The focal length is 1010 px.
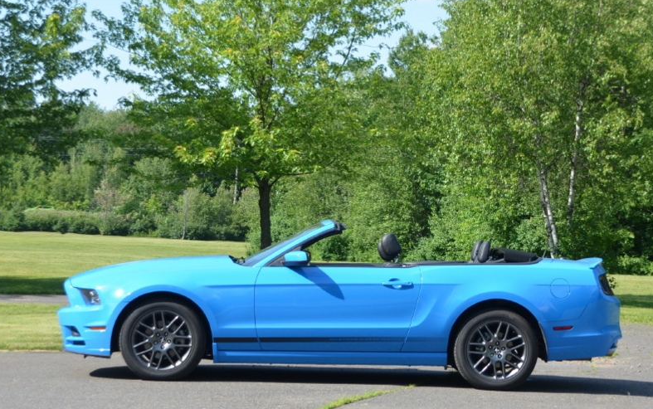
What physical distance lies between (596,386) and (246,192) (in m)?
64.3

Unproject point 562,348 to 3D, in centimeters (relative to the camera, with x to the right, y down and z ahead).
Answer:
(206, 125, 880)

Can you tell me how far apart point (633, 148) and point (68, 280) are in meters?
18.6

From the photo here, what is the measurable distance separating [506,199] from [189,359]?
17.9m

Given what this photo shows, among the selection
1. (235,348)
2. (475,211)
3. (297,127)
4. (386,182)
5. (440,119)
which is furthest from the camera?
(386,182)

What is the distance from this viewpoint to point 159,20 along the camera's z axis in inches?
997

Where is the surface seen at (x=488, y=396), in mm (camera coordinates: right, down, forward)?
(1355, 1605, 8438)

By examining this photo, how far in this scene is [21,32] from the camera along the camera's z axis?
2689 cm

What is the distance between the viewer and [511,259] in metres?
9.32

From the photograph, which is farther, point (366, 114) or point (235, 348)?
point (366, 114)

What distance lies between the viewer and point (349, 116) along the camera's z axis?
24632mm

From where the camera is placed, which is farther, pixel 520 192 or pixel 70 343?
pixel 520 192

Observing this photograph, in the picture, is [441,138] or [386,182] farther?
[386,182]

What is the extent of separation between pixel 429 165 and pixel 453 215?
98.5 inches

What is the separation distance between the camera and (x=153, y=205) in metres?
28.9

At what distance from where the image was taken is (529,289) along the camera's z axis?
28.9 ft

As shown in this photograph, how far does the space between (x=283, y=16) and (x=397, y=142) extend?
4732 mm

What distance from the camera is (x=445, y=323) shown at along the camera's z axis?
8.78m

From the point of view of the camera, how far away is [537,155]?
24625 millimetres

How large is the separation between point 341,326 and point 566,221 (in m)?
18.3

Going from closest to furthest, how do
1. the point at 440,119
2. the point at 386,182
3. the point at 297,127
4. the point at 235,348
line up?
1. the point at 235,348
2. the point at 297,127
3. the point at 440,119
4. the point at 386,182

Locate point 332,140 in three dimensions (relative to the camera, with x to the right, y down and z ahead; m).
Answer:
(0.14, -1.54, 24.37)

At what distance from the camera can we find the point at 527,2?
24492 millimetres
